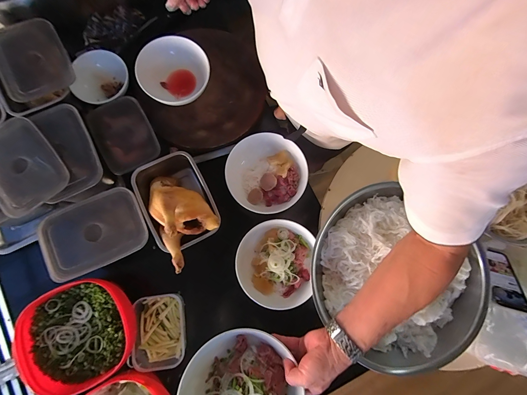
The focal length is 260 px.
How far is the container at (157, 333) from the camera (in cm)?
59.9
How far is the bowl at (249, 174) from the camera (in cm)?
65.2
